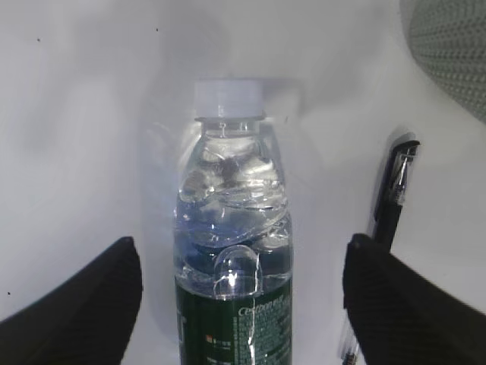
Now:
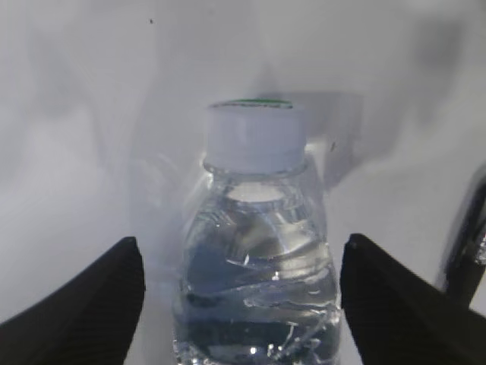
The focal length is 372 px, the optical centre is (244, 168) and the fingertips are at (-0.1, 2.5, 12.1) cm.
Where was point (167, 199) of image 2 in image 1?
[166, 159]
